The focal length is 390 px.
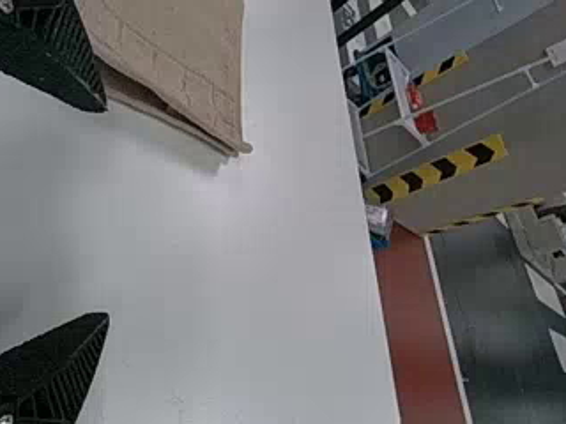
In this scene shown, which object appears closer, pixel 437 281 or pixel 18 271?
pixel 18 271

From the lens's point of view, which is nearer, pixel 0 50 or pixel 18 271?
pixel 0 50

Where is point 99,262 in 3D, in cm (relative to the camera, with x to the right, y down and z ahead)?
(-10.2, 2.8, 20.9)

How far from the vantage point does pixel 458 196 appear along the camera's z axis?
7.948 feet

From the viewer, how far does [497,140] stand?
2.00 metres

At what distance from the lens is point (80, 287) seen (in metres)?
0.20

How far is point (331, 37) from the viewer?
2.002ft

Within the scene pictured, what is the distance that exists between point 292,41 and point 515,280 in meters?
5.47

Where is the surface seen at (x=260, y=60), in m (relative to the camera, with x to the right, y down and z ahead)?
(-0.025, -0.167, 0.421)

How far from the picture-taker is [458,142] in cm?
214.6

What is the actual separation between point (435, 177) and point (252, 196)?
6.852ft

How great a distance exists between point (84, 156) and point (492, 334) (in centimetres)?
389.2

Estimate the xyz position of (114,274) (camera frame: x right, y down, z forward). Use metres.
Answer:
(-0.096, 0.036, 0.213)

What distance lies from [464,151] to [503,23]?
76.5 centimetres

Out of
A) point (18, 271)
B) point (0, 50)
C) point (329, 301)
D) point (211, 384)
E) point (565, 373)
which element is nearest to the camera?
point (0, 50)

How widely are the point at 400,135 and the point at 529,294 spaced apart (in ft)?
13.67

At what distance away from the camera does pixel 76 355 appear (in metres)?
0.14

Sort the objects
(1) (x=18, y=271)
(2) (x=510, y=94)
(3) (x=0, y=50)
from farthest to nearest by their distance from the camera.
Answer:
(2) (x=510, y=94), (1) (x=18, y=271), (3) (x=0, y=50)

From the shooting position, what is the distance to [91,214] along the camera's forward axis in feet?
0.70

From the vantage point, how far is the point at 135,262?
225 mm

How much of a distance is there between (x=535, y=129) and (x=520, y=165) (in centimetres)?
26.5

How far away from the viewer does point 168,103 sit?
0.868 ft

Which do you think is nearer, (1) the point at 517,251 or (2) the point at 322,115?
(2) the point at 322,115
